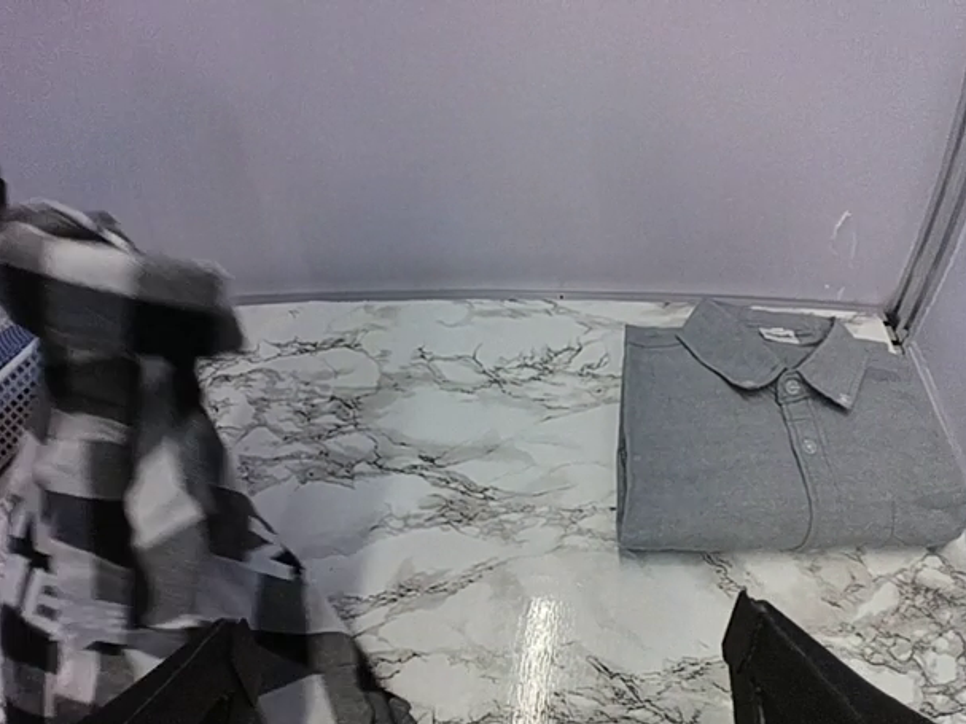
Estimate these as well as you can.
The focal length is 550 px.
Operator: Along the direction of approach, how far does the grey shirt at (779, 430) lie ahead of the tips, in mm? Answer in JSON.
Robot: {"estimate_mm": 235}
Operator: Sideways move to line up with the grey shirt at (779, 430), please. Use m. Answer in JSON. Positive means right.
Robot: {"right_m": 0.215}
